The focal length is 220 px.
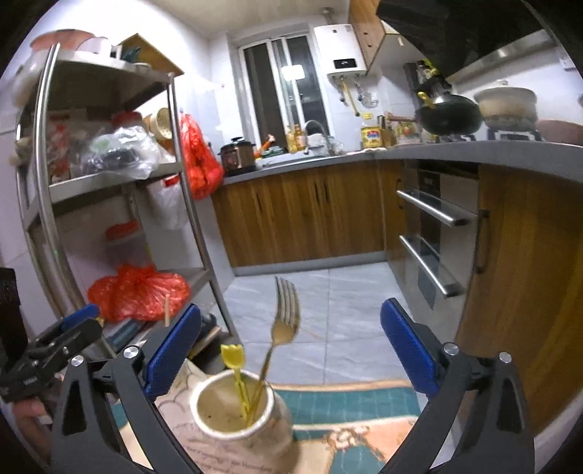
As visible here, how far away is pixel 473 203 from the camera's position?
379mm

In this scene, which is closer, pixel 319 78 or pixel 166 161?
pixel 166 161

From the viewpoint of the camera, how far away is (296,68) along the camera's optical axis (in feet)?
5.63

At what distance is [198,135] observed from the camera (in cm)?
123.8

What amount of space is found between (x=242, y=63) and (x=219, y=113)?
0.69 m

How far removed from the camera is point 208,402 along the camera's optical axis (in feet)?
0.55

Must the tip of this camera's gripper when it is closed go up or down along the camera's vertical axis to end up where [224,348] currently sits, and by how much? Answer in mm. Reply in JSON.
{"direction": "down", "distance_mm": 64}

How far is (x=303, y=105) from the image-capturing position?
1852 millimetres

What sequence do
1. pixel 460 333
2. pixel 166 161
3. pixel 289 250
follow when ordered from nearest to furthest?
1. pixel 460 333
2. pixel 166 161
3. pixel 289 250

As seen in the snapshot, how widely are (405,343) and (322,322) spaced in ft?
3.63

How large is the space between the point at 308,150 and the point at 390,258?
1.09 meters

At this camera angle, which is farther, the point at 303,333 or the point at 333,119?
the point at 333,119

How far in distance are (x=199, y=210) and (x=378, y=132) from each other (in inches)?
56.58

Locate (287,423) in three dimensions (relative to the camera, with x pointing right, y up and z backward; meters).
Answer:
(-0.004, -0.171, -0.161)

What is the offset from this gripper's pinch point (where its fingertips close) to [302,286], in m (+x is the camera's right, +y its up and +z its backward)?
(0.071, -0.268, -1.363)

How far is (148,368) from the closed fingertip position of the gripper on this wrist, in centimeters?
8.8

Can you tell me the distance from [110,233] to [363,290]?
53.15 inches

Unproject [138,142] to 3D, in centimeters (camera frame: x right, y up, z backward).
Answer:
(-42.0, 27.3, -46.6)

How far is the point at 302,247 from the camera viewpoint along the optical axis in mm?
1612

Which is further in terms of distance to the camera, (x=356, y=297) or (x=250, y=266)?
(x=250, y=266)

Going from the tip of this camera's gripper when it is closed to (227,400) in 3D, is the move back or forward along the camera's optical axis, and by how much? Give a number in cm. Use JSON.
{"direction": "forward", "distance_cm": 5.5}

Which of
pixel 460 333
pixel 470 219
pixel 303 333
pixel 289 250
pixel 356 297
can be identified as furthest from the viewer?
pixel 289 250

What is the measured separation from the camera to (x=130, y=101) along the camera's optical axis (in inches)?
24.74

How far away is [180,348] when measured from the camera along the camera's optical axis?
8.1 cm

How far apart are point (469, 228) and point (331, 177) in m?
1.08

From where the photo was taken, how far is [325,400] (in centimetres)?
22.9

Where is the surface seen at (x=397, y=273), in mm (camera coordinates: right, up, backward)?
(639, -194, -1244)
